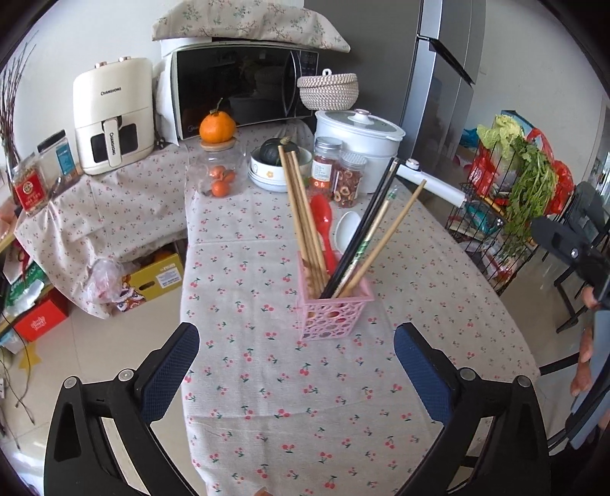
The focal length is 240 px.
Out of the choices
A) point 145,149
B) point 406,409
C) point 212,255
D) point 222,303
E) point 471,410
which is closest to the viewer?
point 471,410

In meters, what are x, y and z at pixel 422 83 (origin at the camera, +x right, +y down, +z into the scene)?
(0.394, -0.548, 0.506)

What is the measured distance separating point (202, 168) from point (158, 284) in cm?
39.8

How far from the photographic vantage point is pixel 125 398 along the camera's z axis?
4.9 cm

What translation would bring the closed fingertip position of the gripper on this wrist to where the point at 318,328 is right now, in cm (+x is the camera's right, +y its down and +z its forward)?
(2.6, 5.3, 15.2)

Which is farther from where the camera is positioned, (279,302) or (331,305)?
(279,302)

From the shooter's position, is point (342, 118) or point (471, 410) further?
point (342, 118)

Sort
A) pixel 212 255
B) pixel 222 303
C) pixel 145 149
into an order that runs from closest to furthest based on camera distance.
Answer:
pixel 222 303, pixel 212 255, pixel 145 149

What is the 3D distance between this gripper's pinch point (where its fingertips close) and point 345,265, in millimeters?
149

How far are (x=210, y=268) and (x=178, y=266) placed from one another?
13.79 inches

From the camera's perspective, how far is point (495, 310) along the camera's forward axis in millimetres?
337

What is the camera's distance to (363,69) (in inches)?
24.34

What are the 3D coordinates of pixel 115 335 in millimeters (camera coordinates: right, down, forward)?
(-572, 243, 539)

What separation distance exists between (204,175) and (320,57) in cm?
74.1

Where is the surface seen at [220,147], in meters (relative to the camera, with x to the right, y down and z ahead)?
(-0.169, -0.239, 0.448)

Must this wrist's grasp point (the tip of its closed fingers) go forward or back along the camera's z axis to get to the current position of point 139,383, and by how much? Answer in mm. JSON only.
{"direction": "back", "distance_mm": 72}

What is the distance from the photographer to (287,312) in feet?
1.099

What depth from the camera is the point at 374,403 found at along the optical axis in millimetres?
242

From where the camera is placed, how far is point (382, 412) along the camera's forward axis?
233 millimetres

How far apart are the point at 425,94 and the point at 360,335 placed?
2.401ft

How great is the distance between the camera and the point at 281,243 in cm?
43.0

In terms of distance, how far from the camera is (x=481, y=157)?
453mm

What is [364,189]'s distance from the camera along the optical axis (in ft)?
1.829

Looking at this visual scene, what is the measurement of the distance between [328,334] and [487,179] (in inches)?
22.96

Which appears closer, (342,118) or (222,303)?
(222,303)

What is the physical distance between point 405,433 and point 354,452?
0.071 meters

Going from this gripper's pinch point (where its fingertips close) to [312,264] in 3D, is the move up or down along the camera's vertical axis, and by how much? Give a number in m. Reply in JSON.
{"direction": "up", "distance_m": 0.026}
